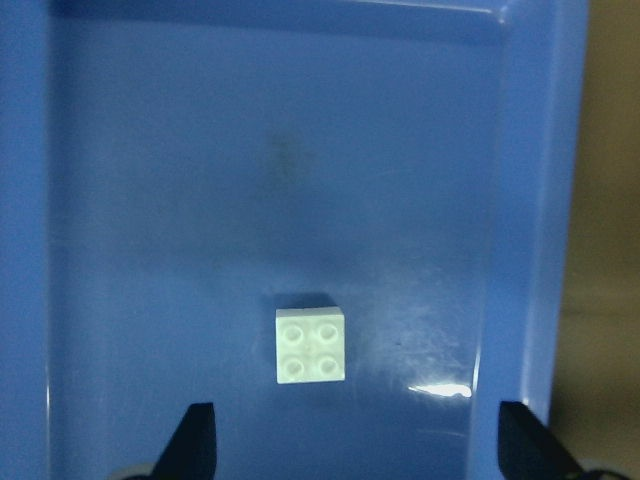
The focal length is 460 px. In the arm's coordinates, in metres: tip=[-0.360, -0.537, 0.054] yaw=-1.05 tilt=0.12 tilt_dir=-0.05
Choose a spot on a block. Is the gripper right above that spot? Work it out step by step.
Block: pixel (310, 334)
Going straight down, the gripper lands at: (342, 361)
Offset right in the picture ≈ -0.014 m
Offset up in the picture ≈ 0.013 m
Picture right, in the arm's axes = (cos(yaw), sin(yaw)) = (cos(-1.05), sin(-1.05)) = (0.498, -0.867)
Picture up, in the arm's axes = (-sin(yaw), cos(yaw)) = (0.867, 0.498)
Move = offset right * picture right + offset up * picture up = -0.014 * (0.498, -0.867) + 0.013 * (0.867, 0.498) = (0.004, 0.019) m
New position = tip + move = (-0.360, -0.537) + (0.004, 0.019) = (-0.356, -0.518) m
Distance to move = sqrt(0.004^2 + 0.019^2) = 0.019 m
Lined up (within 0.02 m)? 0.019 < 0.02, so yes
